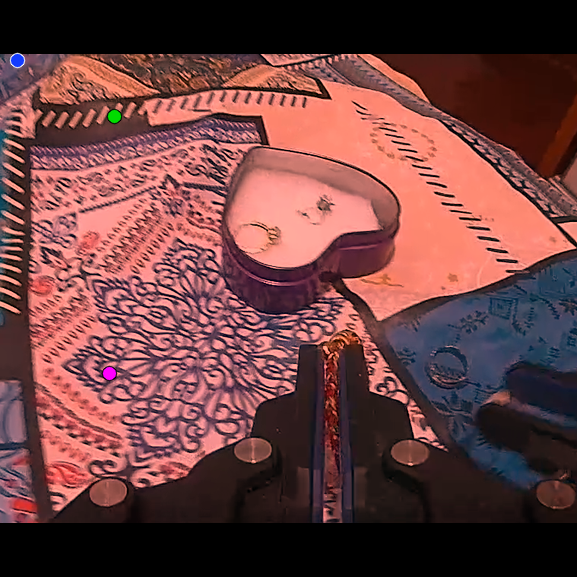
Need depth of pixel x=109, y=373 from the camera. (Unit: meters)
0.202 m.
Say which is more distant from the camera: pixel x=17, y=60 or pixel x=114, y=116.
Pixel x=17, y=60.
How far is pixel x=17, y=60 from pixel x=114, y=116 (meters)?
0.193 m.
